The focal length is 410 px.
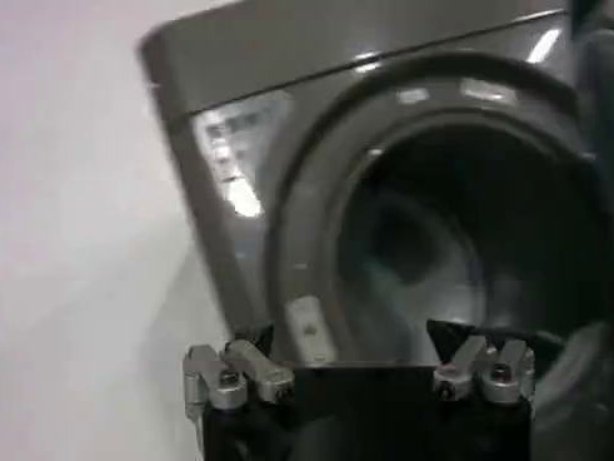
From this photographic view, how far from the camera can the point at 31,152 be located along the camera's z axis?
1.205 meters

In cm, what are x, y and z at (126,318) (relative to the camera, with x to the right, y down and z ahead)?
(-48.5, 23.9, 114.4)

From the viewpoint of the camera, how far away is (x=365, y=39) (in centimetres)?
54.3

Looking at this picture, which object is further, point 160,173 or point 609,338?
point 160,173

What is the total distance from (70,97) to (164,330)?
2.417 ft

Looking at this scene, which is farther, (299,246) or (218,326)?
(218,326)

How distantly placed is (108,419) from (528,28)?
1.253m

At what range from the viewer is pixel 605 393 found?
0.506 m

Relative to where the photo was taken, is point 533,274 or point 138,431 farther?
point 138,431

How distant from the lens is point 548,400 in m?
0.510

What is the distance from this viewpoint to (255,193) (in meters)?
0.496

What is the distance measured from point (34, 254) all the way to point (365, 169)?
3.424 ft

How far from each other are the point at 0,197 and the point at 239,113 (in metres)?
1.007

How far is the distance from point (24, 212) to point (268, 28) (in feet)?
3.241

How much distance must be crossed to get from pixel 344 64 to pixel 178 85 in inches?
8.28

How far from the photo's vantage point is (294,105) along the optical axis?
51.2 cm

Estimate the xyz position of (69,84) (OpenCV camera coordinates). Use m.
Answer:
(-0.700, -0.431, 1.257)

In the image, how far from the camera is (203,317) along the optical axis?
1.167 metres

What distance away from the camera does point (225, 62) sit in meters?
0.520

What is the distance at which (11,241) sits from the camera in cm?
115.4

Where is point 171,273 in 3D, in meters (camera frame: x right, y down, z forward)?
(-0.377, 0.121, 1.181)
